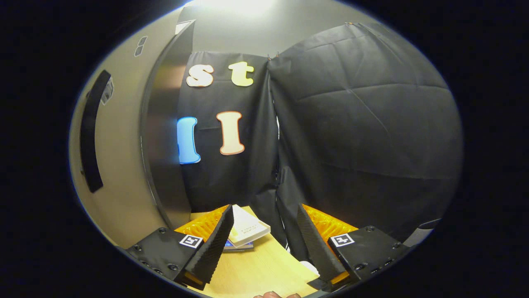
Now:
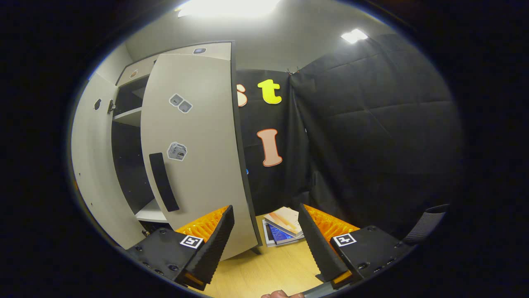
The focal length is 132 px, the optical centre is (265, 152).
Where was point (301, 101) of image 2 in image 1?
[274, 83]
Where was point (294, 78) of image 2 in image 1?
[271, 62]
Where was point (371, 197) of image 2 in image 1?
[351, 204]
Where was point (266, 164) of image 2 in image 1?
[223, 151]
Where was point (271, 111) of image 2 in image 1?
[239, 93]
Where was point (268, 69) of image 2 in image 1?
[245, 53]
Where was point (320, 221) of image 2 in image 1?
on the gripper
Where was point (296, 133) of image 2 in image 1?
[265, 120]
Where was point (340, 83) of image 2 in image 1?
[319, 61]
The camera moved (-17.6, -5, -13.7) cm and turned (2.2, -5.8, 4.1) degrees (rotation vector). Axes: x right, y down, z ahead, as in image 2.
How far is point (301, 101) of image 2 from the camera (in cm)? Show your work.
Same point in image 1: (274, 83)
Lens distortion: too large to triangulate
Estimated depth ≈ 97.2 cm
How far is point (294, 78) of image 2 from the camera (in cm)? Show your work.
Same point in image 1: (271, 62)
Lens distortion: too large to triangulate
Estimated depth ≈ 101.9 cm
